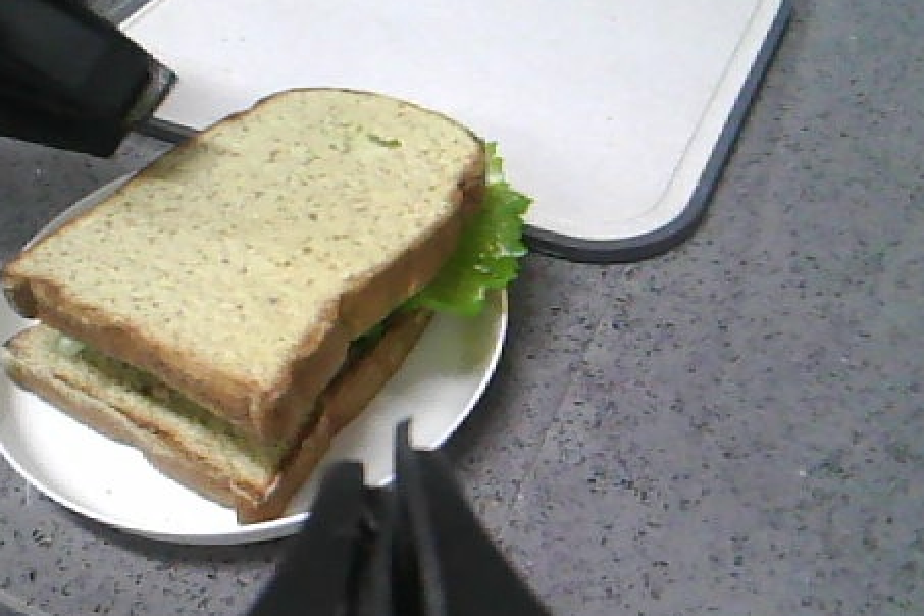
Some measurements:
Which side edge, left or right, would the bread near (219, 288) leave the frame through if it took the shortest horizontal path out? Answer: left
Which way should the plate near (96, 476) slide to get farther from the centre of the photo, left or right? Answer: left
